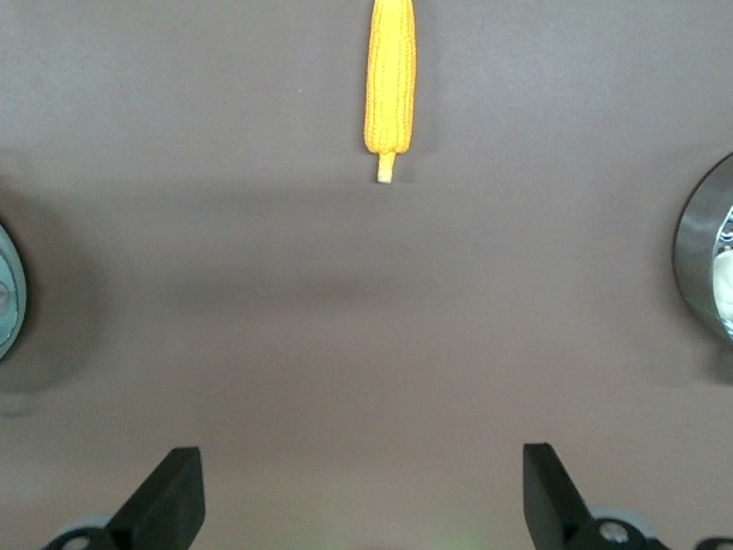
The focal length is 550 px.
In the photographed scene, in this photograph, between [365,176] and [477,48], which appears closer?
[477,48]

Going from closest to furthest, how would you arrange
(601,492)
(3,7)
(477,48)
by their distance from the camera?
(477,48), (3,7), (601,492)

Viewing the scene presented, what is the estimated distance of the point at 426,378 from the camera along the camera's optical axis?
25.29 inches

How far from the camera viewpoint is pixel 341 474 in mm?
691

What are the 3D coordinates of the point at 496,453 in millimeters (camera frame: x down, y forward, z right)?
(216, 661, 159)

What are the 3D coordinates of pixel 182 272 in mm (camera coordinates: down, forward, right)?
(-3, 636, -209)

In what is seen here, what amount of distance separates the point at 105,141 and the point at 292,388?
347 mm

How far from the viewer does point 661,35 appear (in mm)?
511

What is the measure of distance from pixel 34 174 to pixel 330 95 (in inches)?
13.52

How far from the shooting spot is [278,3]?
21.40 inches

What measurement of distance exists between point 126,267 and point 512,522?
0.56 meters

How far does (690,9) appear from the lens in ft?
1.65

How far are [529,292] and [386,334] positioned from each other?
168 millimetres

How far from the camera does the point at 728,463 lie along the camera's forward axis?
0.63m

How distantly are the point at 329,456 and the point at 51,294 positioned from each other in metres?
0.38

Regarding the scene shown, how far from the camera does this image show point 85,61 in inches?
22.80

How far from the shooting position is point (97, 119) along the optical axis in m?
0.59

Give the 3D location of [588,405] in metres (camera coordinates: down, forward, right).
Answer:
(0.154, 0.631, 0.262)

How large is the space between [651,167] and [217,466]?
2.035 feet

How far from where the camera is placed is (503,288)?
1.975 feet

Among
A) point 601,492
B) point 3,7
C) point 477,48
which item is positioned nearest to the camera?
point 477,48

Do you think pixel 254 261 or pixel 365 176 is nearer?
pixel 365 176
